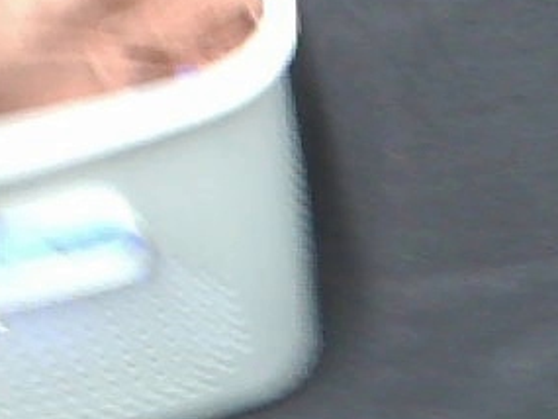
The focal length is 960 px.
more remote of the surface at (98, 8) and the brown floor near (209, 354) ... not in this picture
